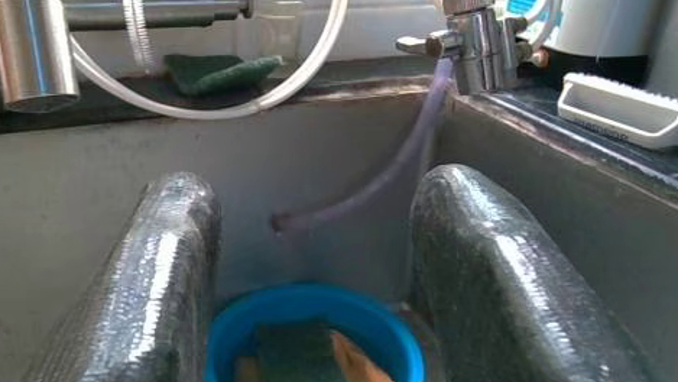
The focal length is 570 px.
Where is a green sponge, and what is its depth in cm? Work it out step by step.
Location: (200, 75)
Endpoints: (171, 75), (268, 75)
Size in pixels = 268 - 171 = 97 px
Actual size ≈ 7.0 cm
Depth = focal length · actual size / size in pixels = 570 · 7.0 / 97 = 41.1 cm
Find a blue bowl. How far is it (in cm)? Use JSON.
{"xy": [353, 314], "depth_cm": 46.5}
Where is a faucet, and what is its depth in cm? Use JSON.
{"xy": [29, 12], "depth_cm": 18.0}
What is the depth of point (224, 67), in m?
0.427
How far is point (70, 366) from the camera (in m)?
0.057
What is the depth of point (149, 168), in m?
0.407
